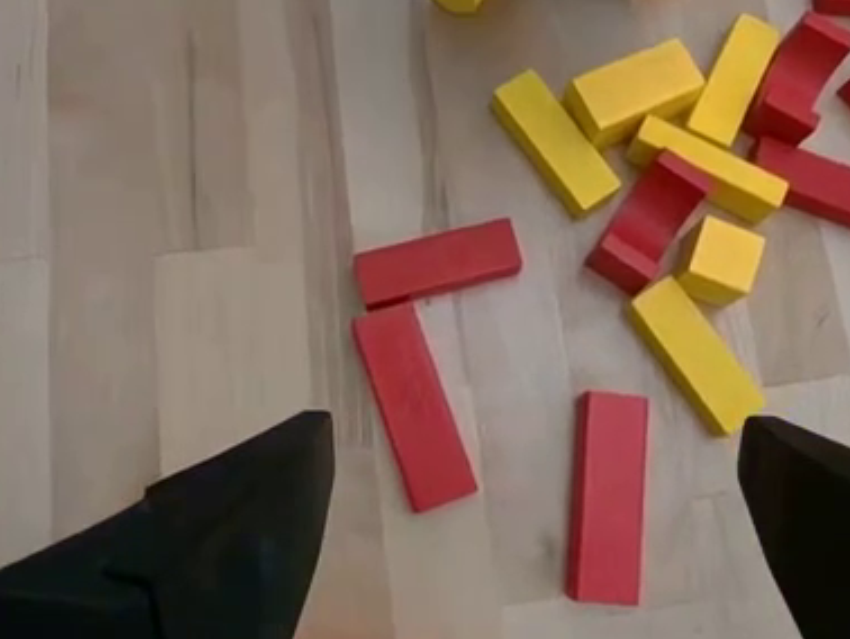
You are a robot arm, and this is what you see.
What's the z-distance of the red block at 421,430 from the camera?
Answer: 32.0 cm.
Measure the red block at 421,430 for me, longest side.
Answer: 8.9 cm.
Ignore everything else; how wide is the red block at 421,430?
Answer: 2.8 cm.
From the camera, how far is the yellow block at 691,352?
Answer: 33.5 cm.
